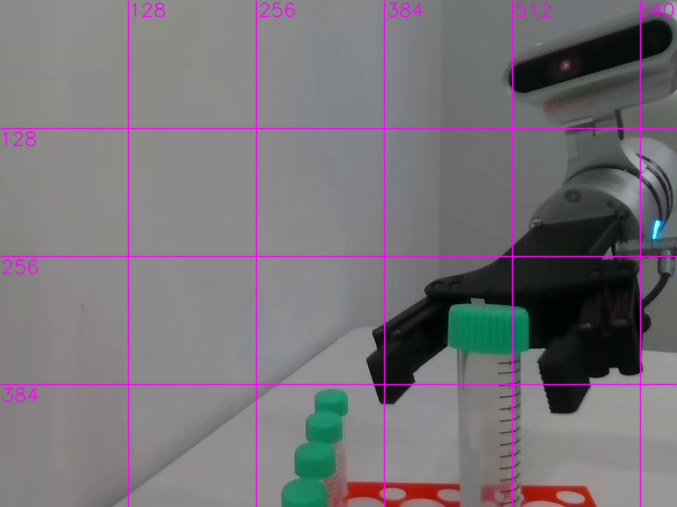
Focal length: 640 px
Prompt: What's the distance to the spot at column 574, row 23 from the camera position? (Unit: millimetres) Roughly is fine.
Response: Relative to the camera, the spot at column 574, row 23 sits at a depth of 1039 mm.

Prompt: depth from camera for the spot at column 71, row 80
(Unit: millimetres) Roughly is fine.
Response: In this image, the depth of the spot at column 71, row 80 is roughly 445 mm.

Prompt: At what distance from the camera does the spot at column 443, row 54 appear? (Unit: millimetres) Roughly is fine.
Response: The spot at column 443, row 54 lies at roughly 1131 mm from the camera.

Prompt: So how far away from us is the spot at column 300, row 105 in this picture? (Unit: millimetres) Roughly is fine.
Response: The depth of the spot at column 300, row 105 is 727 mm.

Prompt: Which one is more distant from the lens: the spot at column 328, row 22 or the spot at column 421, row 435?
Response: From the camera's viewpoint, the farther of the spot at column 328, row 22 and the spot at column 421, row 435 is the spot at column 328, row 22.

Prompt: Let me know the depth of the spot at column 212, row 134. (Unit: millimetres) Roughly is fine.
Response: The distance between the camera and the spot at column 212, row 134 comes out to 584 mm.

